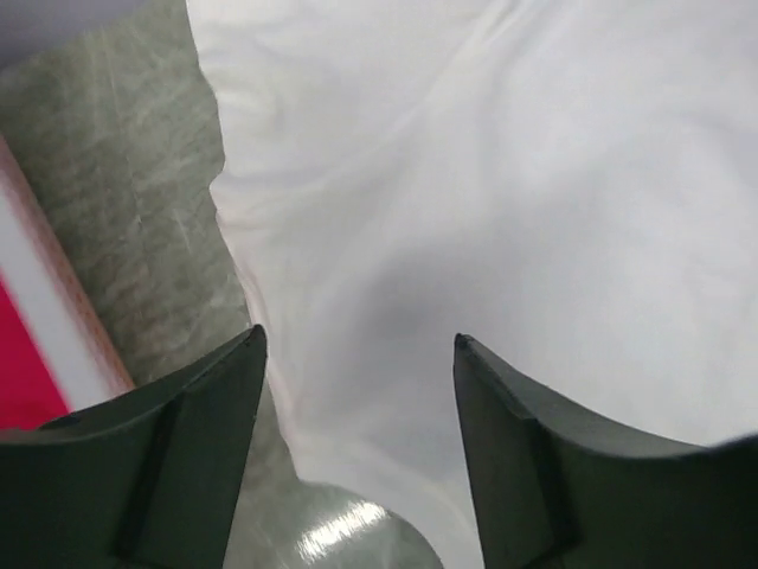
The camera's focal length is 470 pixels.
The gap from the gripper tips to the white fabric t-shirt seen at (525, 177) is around 19.0 cm.
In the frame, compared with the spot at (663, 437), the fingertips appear higher.
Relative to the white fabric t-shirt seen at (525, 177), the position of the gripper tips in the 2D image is lower.
